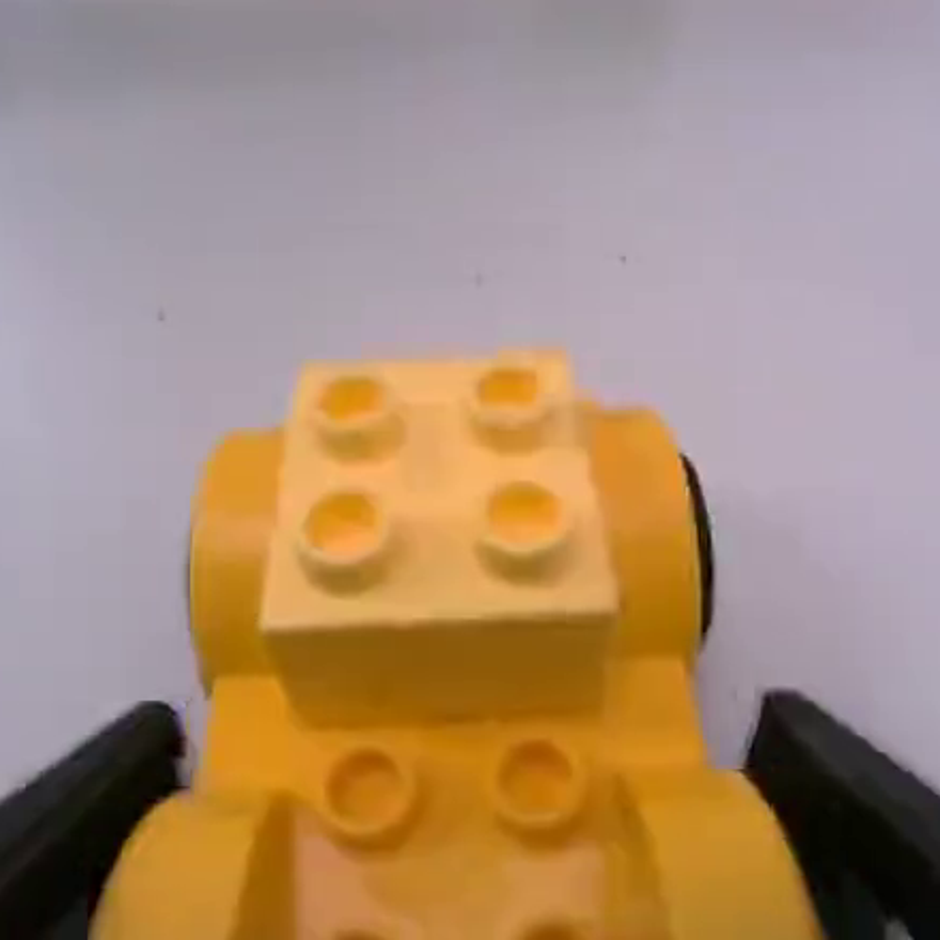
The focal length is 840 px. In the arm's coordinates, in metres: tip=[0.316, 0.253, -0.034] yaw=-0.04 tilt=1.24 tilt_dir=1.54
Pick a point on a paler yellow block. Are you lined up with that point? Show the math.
Paler yellow block: pixel (436, 535)
Where the gripper would land if lowered straight down: (472, 744)
Gap right in the picture ≈ -0.002 m
Gap up in the picture ≈ 0.006 m
Picture right, in the arm's axes = (cos(yaw), sin(yaw)) = (cos(-0.04), sin(-0.04)) = (0.999, -0.040)
Picture up, in the arm's axes = (-sin(yaw), cos(yaw)) = (0.040, 0.999)
Move = gap right × picture right + gap up × picture up = -0.002 × (0.999, -0.040) + 0.006 × (0.040, 0.999) = (-0.002, 0.006) m
Target = tip + move = (0.316, 0.253) + (-0.002, 0.006) = (0.314, 0.259) m
Length of the move = √((-0.002)² + 0.006²) = 0.006 m
Lined up (within 0.02 m)? 0.006 < 0.02, so yes
